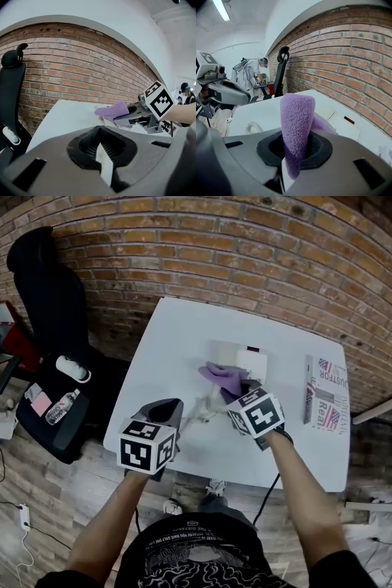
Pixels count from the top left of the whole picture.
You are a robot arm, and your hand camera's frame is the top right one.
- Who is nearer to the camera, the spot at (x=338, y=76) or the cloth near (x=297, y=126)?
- The cloth near (x=297, y=126) is nearer.
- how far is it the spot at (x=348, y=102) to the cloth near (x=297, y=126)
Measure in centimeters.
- Just about 41 centimeters.
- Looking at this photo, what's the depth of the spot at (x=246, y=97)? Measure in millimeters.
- The spot at (x=246, y=97) sits about 111 millimeters away.
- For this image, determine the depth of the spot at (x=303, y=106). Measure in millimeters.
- Maybe 60 millimeters.
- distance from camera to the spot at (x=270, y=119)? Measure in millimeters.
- About 226 millimeters.
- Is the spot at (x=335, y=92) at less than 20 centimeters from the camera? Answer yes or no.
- no
